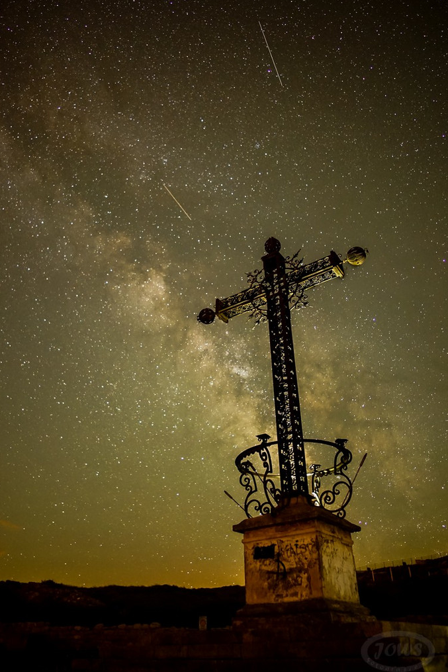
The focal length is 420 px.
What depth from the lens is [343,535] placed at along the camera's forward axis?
253 inches

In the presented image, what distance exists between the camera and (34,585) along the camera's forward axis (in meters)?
20.1

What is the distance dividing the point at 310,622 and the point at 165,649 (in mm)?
1961

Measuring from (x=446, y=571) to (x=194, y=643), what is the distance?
18.3 metres

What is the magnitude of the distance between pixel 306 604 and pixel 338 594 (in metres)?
0.62

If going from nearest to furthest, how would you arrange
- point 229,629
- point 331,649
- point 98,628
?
point 331,649, point 229,629, point 98,628

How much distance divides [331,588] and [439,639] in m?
1.54

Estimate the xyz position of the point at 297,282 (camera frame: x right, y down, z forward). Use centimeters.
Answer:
(156, -113, 897)

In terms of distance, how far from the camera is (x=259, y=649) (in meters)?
5.06

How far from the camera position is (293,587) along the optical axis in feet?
18.6

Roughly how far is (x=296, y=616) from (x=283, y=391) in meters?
3.58

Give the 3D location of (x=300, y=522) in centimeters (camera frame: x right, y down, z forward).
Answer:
(107, 260, 592)

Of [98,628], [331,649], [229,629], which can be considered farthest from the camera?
[98,628]

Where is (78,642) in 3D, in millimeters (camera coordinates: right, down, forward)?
(-2341, 4936, 6892)

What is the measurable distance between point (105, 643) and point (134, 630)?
16.4 inches

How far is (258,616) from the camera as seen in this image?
5.67 m

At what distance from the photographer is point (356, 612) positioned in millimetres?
5696

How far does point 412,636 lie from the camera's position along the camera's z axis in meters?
4.88

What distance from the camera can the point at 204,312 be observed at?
33.8ft

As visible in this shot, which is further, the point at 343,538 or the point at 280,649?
the point at 343,538

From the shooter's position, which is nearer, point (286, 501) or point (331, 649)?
point (331, 649)

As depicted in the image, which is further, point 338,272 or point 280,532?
point 338,272

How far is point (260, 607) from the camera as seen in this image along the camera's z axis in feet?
18.9
